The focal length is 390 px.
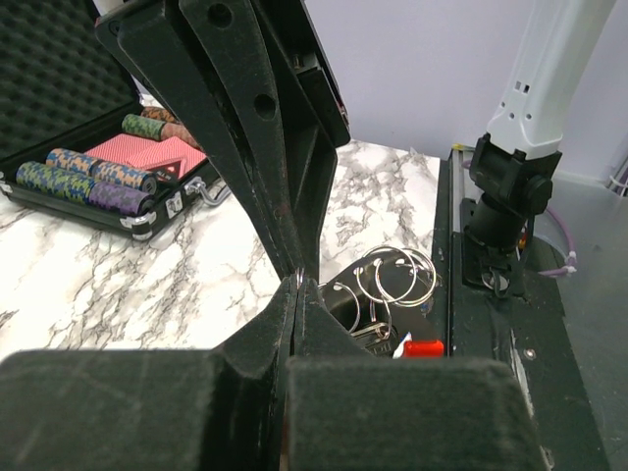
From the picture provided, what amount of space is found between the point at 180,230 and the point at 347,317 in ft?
1.229

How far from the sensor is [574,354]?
1.265ft

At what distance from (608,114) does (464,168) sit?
24.5 centimetres

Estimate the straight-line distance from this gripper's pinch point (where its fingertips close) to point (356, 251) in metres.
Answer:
0.336

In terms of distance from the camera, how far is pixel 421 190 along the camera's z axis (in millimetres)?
620

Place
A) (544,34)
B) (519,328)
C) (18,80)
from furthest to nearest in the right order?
(18,80)
(519,328)
(544,34)

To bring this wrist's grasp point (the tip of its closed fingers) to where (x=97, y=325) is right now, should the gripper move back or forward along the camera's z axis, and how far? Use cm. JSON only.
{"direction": "forward", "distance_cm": 20.6}

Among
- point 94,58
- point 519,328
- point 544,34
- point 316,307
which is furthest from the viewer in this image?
point 94,58

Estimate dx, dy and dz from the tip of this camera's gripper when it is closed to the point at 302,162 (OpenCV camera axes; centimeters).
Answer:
(0.0, -5.4, 2.5)

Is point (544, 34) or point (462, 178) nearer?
point (544, 34)

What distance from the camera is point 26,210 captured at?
476 mm

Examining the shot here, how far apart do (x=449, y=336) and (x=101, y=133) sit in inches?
22.68

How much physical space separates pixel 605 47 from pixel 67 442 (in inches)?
31.37

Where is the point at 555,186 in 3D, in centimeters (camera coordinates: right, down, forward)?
(42.2, -9.4, 67.1)

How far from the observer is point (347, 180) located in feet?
2.039

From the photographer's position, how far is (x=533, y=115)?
37.7 centimetres

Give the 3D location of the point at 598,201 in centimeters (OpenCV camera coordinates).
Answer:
(48.1, -6.6, 64.9)

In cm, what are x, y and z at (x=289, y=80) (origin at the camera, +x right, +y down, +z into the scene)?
(-1.1, -6.5, 15.6)

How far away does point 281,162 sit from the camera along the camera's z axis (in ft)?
0.490

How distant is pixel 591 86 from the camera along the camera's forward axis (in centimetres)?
62.6

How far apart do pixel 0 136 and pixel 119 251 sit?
235 millimetres

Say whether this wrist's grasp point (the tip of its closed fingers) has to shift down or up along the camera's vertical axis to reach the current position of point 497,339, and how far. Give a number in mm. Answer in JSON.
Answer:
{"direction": "down", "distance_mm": 84}

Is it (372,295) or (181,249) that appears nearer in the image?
(372,295)

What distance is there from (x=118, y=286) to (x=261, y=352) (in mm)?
372

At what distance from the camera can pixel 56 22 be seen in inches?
21.88

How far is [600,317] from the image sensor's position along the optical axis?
1.415ft

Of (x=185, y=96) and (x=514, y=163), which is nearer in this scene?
(x=185, y=96)
